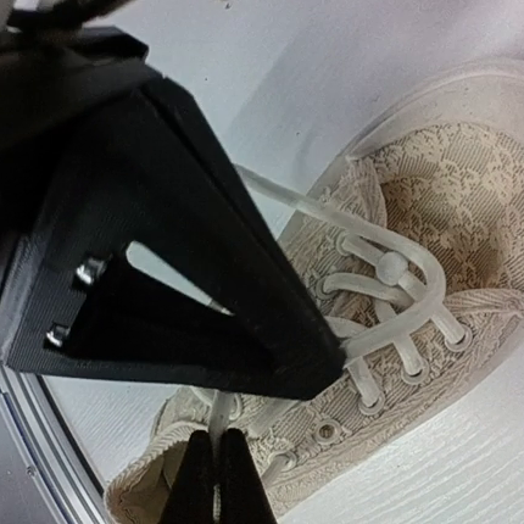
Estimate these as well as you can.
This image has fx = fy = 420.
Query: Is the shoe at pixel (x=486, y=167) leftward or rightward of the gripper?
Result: right
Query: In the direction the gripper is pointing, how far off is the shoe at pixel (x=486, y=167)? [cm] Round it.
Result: 4 cm
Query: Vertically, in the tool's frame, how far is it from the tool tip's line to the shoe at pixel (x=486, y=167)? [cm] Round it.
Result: up: 6 cm
